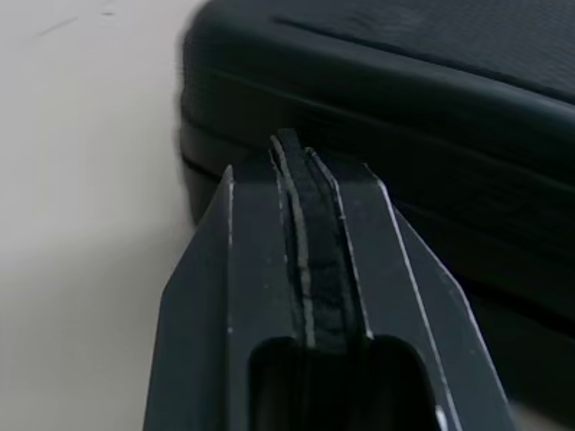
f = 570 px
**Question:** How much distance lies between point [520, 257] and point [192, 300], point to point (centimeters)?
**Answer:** 5.2cm

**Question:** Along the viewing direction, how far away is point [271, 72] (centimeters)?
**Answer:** 9.3cm

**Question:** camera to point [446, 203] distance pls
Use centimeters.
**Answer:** 8.7cm

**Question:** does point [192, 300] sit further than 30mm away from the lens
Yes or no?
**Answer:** Yes

